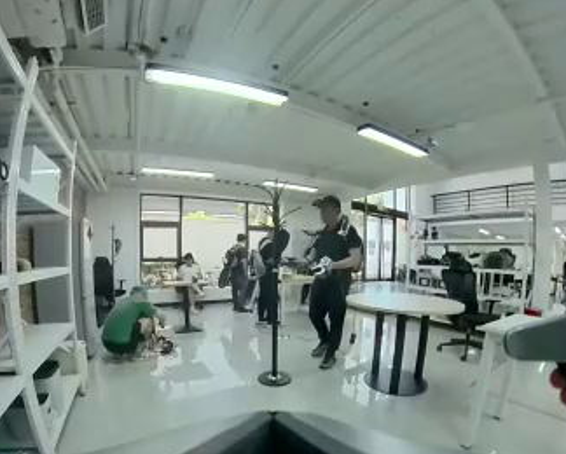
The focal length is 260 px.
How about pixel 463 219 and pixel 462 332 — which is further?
pixel 463 219

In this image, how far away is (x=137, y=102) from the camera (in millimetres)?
2708

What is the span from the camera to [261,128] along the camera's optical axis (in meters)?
3.661

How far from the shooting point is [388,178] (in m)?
5.408

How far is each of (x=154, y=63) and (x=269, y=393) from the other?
2.610 meters

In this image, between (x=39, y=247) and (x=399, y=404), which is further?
(x=39, y=247)

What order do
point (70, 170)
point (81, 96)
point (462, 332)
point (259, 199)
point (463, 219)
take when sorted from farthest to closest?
point (259, 199), point (463, 219), point (462, 332), point (81, 96), point (70, 170)

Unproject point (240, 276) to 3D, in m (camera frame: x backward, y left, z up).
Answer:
(-4.813, 0.799, -0.910)

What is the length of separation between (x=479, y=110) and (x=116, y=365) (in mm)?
4799

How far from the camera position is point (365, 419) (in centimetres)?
136.1

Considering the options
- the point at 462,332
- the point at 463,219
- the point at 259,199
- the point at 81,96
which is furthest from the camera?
the point at 259,199

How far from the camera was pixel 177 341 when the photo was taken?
9.654ft

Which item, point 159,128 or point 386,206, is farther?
point 386,206

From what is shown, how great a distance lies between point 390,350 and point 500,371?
4.010 feet

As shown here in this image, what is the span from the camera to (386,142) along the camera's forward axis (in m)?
3.141

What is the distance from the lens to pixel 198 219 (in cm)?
528.6

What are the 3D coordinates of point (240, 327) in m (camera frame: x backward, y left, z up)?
(-3.759, 0.657, -1.506)

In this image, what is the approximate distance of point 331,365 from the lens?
229.7 centimetres

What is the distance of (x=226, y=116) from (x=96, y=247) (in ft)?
11.646

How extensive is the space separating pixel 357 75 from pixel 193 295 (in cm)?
447.2

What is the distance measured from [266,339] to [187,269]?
7.676ft

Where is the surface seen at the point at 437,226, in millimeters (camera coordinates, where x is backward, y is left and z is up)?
(-4459, -2765, 116)

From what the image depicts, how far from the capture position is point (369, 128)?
2.819 m
